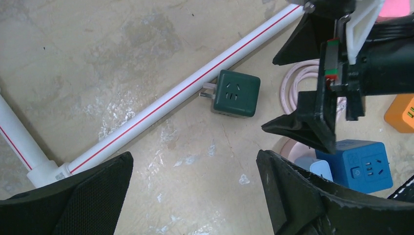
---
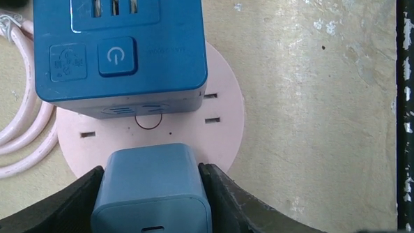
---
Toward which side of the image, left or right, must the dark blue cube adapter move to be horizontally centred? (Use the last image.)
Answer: right
